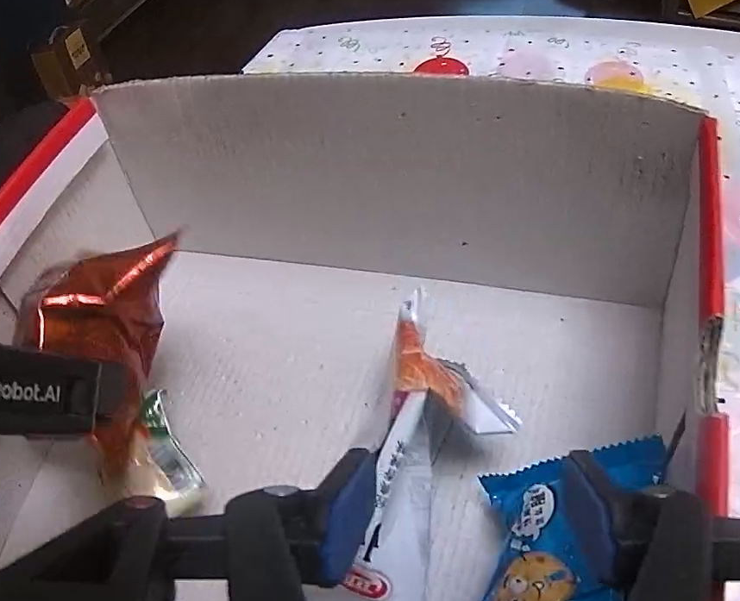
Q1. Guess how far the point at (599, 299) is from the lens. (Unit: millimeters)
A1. 278 mm

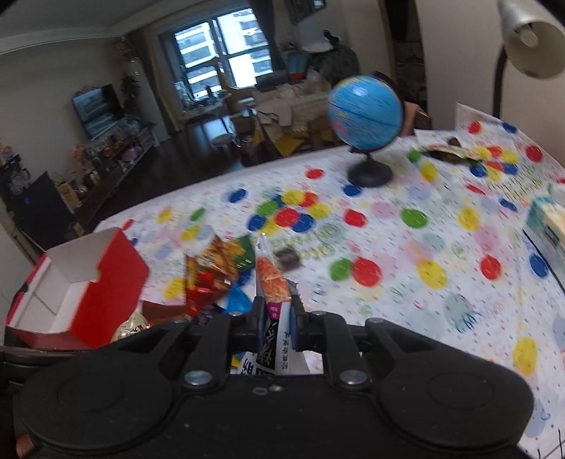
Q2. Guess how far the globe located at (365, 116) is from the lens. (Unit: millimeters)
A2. 372 mm

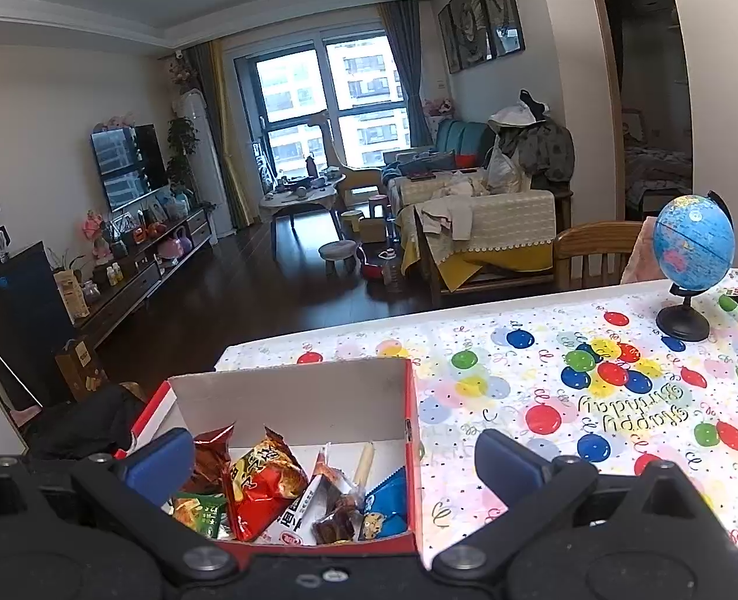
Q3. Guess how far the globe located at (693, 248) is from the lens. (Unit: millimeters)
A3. 465 mm

